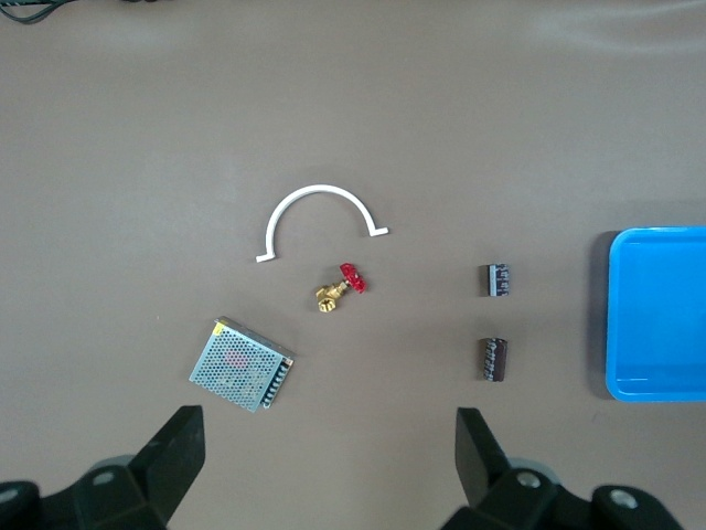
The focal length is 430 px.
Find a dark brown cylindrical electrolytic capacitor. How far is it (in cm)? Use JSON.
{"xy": [496, 347], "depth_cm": 64.0}
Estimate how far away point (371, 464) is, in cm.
68.1
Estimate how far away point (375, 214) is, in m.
0.652
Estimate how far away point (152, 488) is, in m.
0.115
